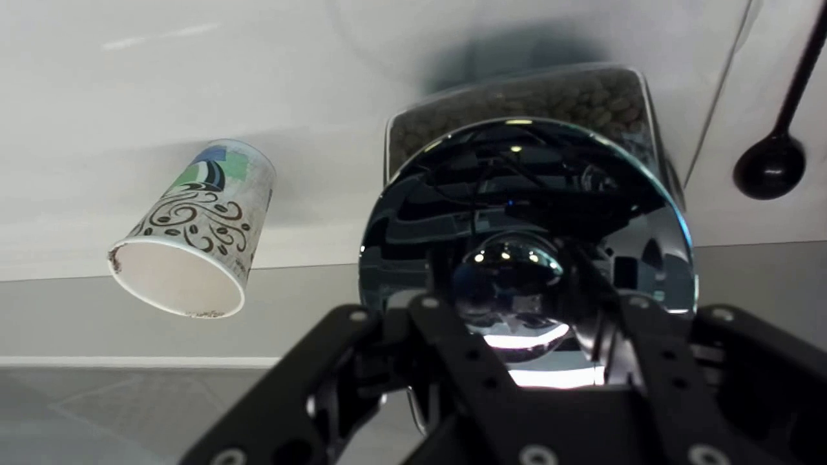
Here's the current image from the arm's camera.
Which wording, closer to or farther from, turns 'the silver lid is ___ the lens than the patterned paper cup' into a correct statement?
closer to
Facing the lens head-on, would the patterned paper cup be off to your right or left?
right
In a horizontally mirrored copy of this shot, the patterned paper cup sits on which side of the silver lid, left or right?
right
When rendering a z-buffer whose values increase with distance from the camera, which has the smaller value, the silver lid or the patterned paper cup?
the silver lid
